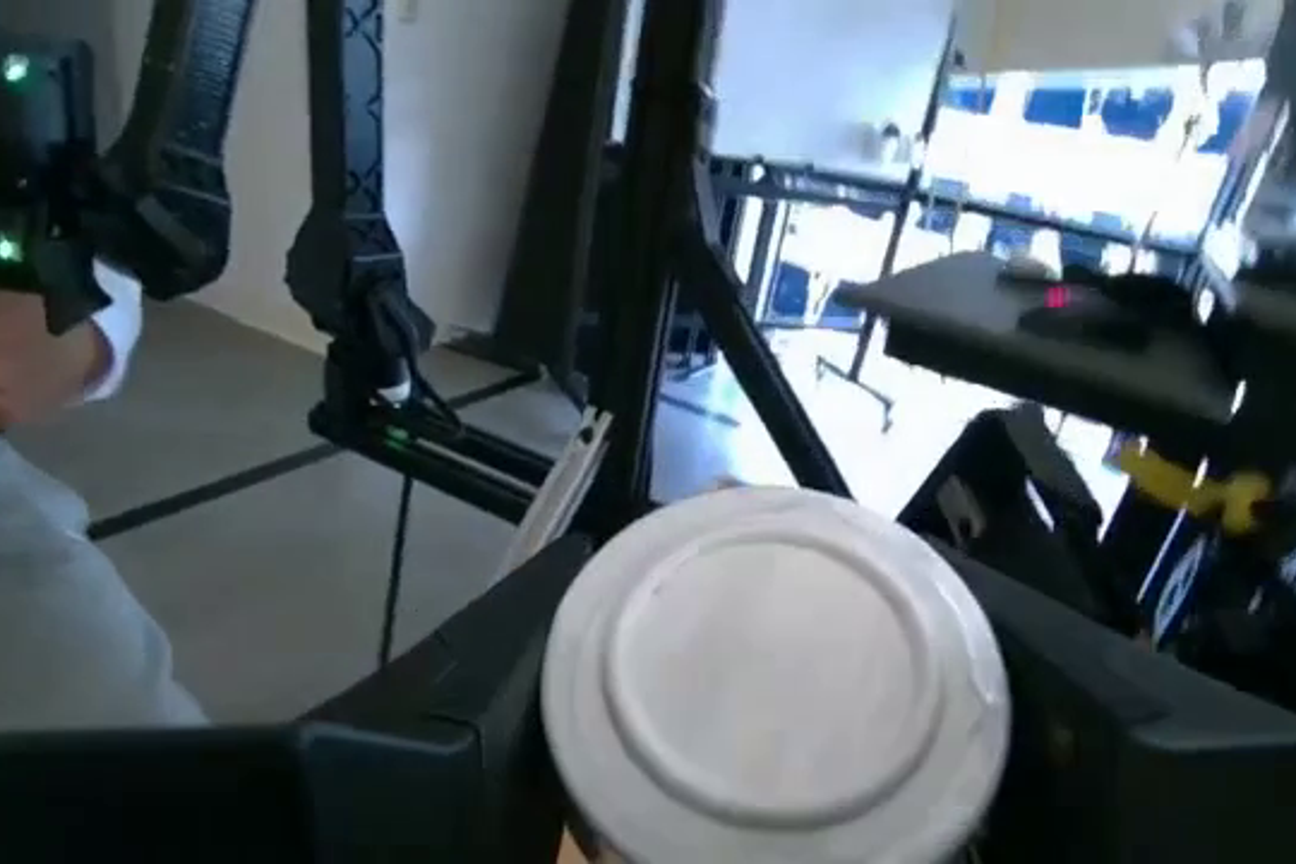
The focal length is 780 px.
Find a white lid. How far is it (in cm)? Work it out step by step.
Position in the image: (776, 675)
Endpoints: (543, 675), (1006, 675)
Apparent size = 1006 - 543 = 463 px
True size: about 4.4 cm
Distance = focal length * true size / apparent size = 780 * 4.4 / 463 = 7.4 cm
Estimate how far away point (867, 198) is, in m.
3.034
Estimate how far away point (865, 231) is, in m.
3.091
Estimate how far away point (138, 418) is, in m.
2.245
